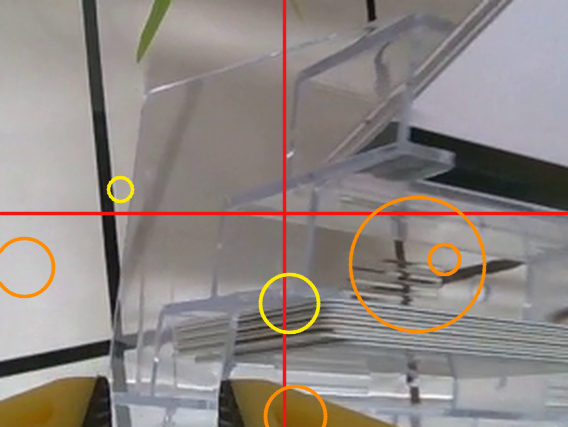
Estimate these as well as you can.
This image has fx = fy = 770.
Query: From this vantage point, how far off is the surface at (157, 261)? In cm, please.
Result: About 20.6 centimeters.
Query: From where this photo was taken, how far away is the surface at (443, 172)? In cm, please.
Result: About 15.2 centimeters.
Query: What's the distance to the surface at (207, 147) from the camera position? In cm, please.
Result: About 21.5 centimeters.
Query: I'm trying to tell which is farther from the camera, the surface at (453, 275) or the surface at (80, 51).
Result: The surface at (453, 275).
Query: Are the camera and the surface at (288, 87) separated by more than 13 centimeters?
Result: Yes.
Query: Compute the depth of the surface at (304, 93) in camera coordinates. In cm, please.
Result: About 23.5 centimeters.
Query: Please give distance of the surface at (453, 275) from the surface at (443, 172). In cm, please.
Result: About 12.4 centimeters.
